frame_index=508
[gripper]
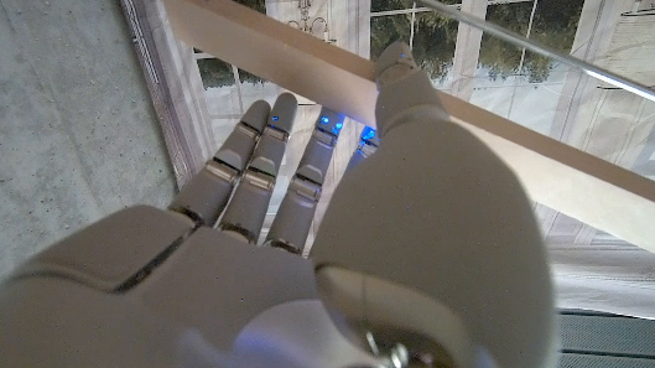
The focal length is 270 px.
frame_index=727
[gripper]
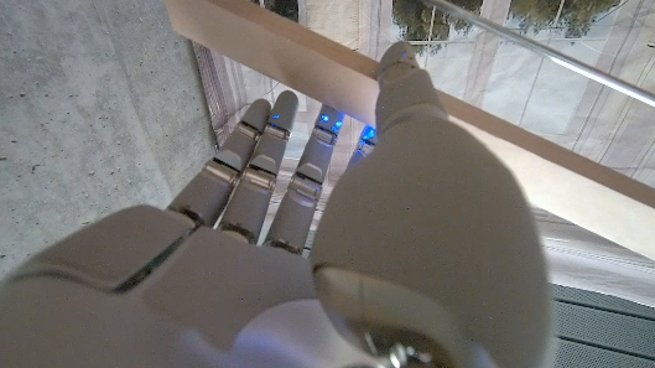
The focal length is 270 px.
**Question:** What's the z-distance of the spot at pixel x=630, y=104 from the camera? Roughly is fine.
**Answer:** Maybe 521 mm.

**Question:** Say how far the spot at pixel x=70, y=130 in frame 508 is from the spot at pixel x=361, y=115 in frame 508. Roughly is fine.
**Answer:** I'd say 569 mm.

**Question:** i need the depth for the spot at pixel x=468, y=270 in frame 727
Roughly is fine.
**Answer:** 44 mm or so.

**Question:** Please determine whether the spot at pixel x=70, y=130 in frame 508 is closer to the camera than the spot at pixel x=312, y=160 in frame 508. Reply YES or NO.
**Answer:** NO

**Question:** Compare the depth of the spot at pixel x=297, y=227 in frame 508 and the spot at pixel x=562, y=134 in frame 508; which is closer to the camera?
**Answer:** The spot at pixel x=297, y=227 in frame 508, I think.

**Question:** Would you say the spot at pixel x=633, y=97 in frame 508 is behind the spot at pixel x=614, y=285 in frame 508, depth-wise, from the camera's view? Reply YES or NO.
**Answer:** NO

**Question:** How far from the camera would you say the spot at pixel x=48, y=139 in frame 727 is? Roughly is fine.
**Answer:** Somewhere near 435 mm.

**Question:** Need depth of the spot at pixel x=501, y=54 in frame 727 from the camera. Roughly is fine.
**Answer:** 529 mm.

